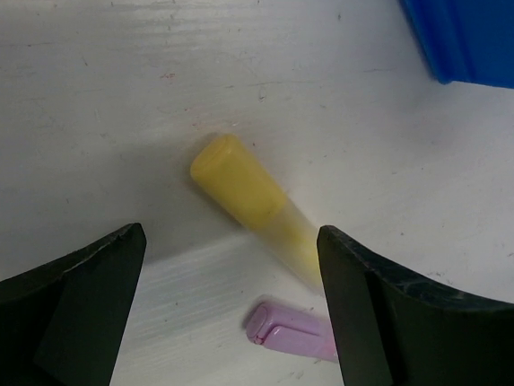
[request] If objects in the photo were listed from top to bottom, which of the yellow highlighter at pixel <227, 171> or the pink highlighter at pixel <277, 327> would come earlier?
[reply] The yellow highlighter
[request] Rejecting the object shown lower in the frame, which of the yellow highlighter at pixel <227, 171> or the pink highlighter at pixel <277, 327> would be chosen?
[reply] The yellow highlighter
